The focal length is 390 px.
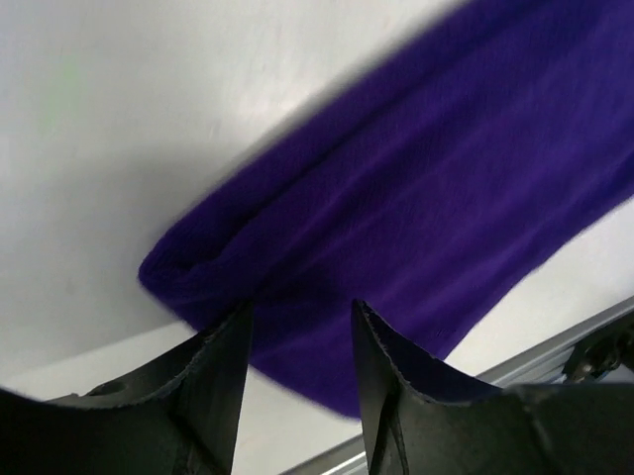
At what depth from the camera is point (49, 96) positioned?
9.4 centimetres

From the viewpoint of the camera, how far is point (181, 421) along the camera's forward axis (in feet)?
0.228

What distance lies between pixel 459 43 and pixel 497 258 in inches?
4.69

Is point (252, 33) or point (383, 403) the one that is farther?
point (252, 33)

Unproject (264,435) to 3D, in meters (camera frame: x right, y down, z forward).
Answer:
(-0.034, 0.110, 0.216)

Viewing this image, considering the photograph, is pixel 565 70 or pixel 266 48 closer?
pixel 266 48

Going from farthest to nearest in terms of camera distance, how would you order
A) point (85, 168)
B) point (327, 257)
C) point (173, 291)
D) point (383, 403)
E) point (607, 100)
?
point (607, 100) > point (327, 257) > point (173, 291) > point (85, 168) > point (383, 403)

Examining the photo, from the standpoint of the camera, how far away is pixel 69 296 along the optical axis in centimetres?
12.3

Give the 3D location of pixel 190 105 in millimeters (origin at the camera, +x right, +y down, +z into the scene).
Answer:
(-38, -39, 110)

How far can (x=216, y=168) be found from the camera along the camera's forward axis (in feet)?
0.405

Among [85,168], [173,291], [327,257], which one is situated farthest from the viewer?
[327,257]

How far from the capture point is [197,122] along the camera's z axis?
113 millimetres

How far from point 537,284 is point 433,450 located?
267 mm

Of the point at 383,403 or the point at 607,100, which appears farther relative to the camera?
the point at 607,100

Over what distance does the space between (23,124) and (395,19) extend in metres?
0.111

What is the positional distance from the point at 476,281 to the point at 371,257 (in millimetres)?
83

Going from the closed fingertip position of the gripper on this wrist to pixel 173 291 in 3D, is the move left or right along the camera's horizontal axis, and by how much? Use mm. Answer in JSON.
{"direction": "left", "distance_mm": 44}

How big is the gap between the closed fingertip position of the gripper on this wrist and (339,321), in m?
0.033

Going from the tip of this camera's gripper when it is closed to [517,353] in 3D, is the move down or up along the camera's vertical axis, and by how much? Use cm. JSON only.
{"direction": "down", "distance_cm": 7.5}

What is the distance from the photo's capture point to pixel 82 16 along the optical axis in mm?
89

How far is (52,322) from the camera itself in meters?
0.124

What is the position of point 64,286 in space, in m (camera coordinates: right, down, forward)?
(-0.081, 0.014, 0.120)

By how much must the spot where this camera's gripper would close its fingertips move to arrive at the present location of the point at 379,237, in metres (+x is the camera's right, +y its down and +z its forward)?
(0.032, -0.026, 0.013)

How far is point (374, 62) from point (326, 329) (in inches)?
4.34

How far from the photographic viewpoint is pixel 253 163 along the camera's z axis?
0.128 meters

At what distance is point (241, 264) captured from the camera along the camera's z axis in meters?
0.139

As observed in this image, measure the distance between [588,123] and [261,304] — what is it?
0.596ft
